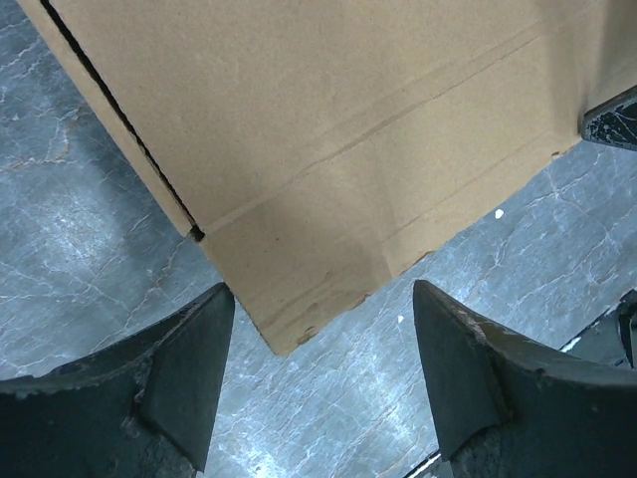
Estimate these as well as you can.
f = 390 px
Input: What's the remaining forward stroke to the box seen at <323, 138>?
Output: 0.029 metres or so.
